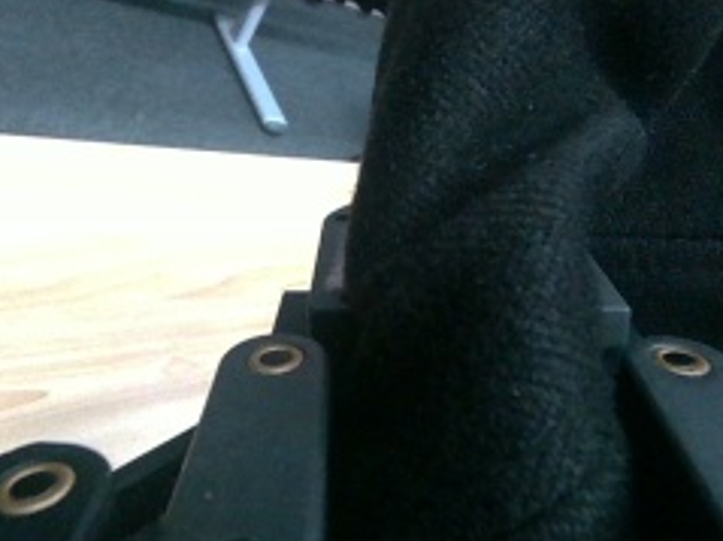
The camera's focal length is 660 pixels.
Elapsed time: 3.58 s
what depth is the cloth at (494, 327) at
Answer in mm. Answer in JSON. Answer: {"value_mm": 70}
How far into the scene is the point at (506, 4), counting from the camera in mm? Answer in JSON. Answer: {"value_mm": 79}
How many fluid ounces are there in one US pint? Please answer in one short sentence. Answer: One US pint contains 16 US fluid ounces.
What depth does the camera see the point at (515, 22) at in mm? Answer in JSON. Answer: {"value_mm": 79}
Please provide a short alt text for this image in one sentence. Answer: A close view from a black gripper shows dark textile between its jaws, with a light wood-grain surface to the left.
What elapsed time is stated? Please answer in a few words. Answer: 3.58 seconds
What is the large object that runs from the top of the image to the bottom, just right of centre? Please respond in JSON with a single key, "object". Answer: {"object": "dark knitted fabric"}
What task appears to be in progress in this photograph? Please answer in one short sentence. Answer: The gripper appears to be handling a piece of dark fabric.
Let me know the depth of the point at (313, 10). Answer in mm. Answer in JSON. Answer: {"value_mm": 2344}
